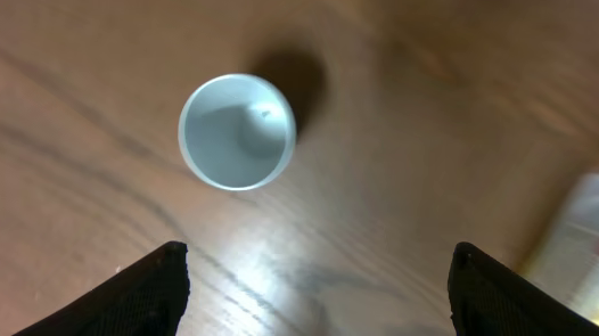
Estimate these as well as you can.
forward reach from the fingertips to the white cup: 22.7 cm
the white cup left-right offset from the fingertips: 6.7 cm left
